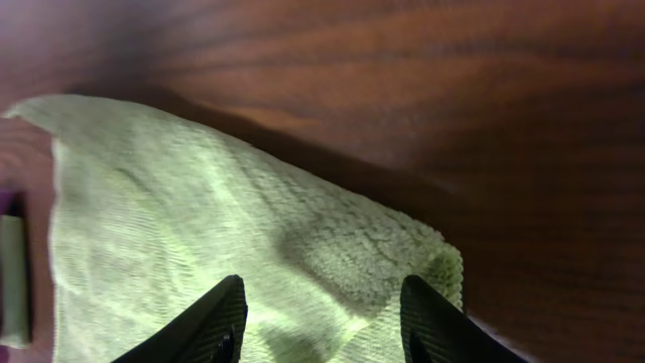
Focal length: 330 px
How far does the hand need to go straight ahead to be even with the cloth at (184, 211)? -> 2.7 inches
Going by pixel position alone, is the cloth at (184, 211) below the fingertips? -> no
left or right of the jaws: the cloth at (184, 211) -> left
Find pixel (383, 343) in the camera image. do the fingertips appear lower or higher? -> higher
